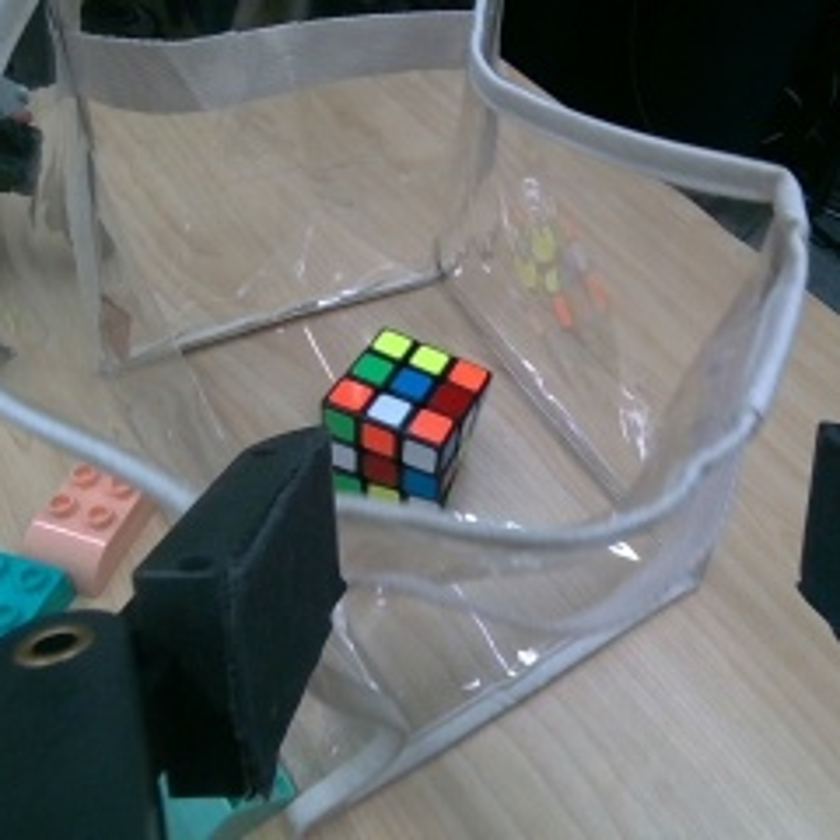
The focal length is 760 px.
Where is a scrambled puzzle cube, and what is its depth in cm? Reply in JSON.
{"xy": [400, 407], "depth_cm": 31.8}
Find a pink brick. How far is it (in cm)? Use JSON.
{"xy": [92, 516], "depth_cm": 30.2}
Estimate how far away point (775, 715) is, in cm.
32.1
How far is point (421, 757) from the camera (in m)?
0.281
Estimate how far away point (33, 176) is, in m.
0.387
